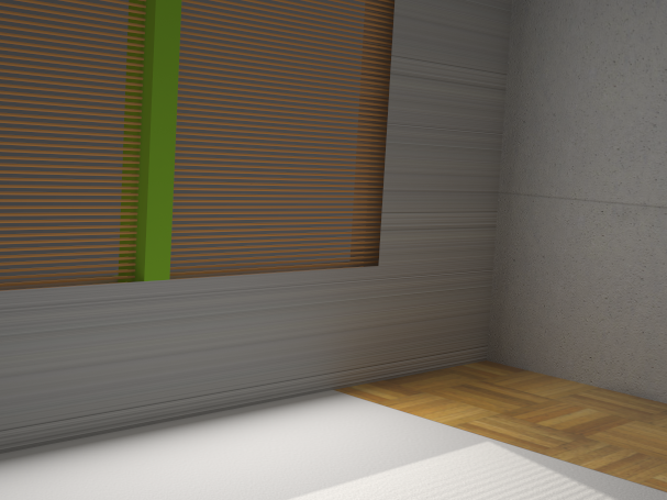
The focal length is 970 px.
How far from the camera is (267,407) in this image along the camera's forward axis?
16.0 ft

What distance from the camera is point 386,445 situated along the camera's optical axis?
4.35 metres

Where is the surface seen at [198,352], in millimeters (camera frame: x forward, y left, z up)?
(4631, 637, -482)

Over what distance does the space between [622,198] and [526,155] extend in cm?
71

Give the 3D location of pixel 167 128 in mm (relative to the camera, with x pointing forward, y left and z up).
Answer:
(4361, 740, 546)

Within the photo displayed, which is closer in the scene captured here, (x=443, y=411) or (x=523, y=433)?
(x=523, y=433)

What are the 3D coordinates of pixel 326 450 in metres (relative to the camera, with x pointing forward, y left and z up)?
(4.25, 0.03, -0.87)

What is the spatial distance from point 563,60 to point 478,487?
2935mm

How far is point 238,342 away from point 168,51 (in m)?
1.44

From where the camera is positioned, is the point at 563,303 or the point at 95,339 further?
the point at 563,303

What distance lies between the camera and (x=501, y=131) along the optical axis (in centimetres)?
610

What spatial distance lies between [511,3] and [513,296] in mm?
1836

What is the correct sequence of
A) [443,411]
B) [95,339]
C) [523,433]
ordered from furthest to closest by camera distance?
[443,411]
[523,433]
[95,339]

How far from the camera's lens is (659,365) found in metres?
5.40

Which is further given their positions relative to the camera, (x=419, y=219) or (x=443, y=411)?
(x=419, y=219)

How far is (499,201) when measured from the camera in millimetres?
6144

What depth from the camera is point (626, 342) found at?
5.54m

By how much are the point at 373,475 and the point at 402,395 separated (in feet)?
4.40

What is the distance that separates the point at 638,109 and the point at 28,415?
360 centimetres

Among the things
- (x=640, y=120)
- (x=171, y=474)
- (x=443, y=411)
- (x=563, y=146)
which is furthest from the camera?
(x=563, y=146)

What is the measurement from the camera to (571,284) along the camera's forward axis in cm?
578

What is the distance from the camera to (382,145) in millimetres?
5461

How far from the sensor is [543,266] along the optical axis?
19.4 feet
